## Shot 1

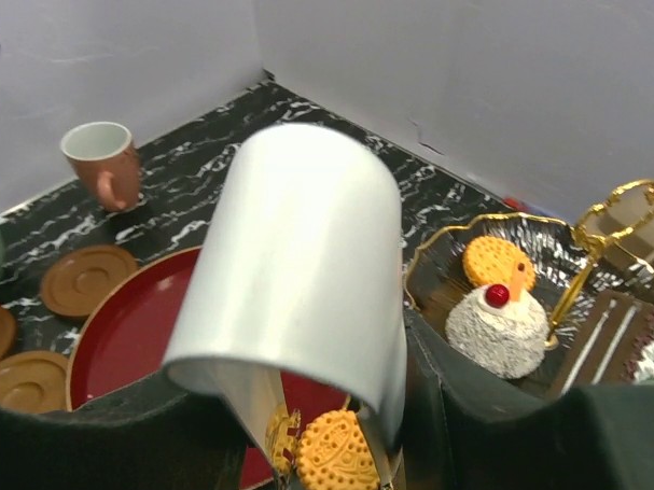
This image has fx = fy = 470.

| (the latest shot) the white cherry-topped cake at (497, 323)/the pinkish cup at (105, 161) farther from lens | The pinkish cup |
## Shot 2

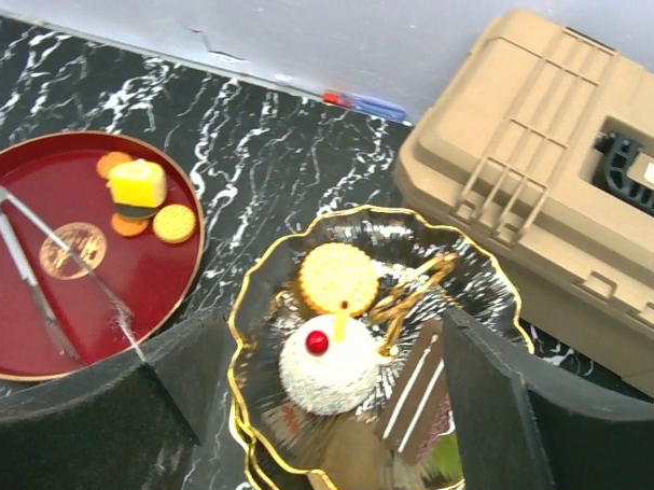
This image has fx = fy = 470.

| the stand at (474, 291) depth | 280 mm |
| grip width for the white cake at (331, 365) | 57 mm |
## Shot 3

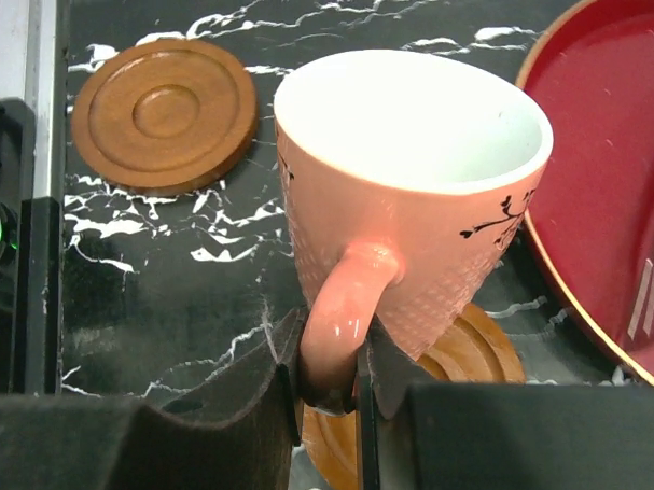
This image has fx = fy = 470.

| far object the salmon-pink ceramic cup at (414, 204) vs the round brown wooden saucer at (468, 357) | The round brown wooden saucer |
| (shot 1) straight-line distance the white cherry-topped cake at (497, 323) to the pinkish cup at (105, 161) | 525 mm |
